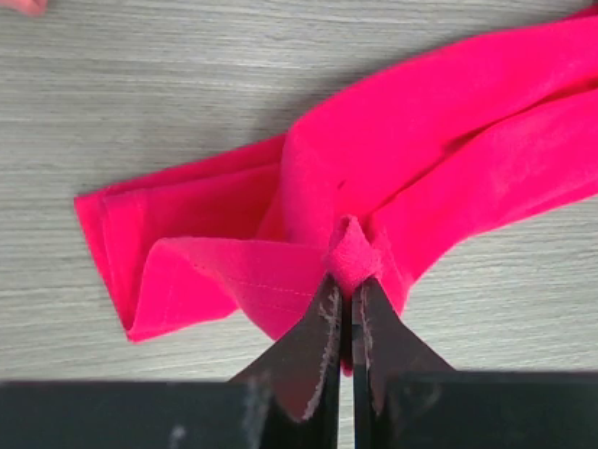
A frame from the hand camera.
**From the camera, how far is the spot at pixel x=28, y=296? Tell me briefly.**
Roughly 11.5 inches from the viewpoint.

**Depth to the spot at pixel x=241, y=275, please. Tell me briefly.**
Close to 8.0 inches.

**How far is the spot at pixel x=39, y=352 from where the picture was taken? Answer in a sentence.**
That's 11.8 inches.

**What's the depth of the spot at pixel x=22, y=258 in this frame? Tell me briefly.**
11.4 inches from the camera.

**Give me the depth of the spot at pixel x=487, y=23. Tell me briefly.**
12.4 inches from the camera.

**Measure the spot at pixel x=487, y=23 to the spot at pixel x=326, y=122, straight line. Tell me briefly.**
Estimated: 4.5 inches.

**How far is it from the spot at pixel x=241, y=275 over to the spot at pixel x=112, y=183? Tell me briefly.**
4.7 inches or so.

